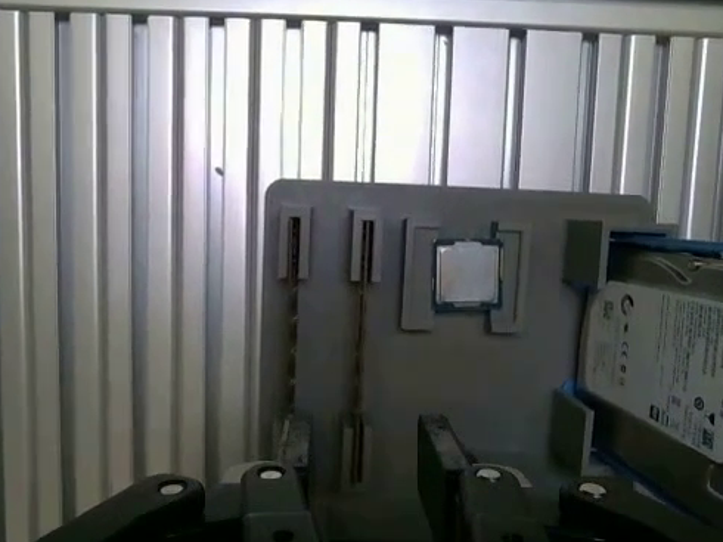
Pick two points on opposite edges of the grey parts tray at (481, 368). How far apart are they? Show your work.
Actual size: about 17.0 cm
Edges: (262, 354), (574, 368)
Size in pixels = sqrt((574 - 262)^2 + (368 - 354)^2) = 312 px
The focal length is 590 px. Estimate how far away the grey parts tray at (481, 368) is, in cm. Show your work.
Distance from the camera = focal length * actual size / size in pixels = 590 * 17.0 / 312 = 32.1 cm
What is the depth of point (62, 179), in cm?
30.7
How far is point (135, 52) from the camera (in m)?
0.30
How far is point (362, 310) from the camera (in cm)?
30.6
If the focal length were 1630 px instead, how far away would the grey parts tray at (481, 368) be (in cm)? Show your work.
Distance from the camera = focal length * actual size / size in pixels = 1630 * 17.0 / 312 = 88.8 cm
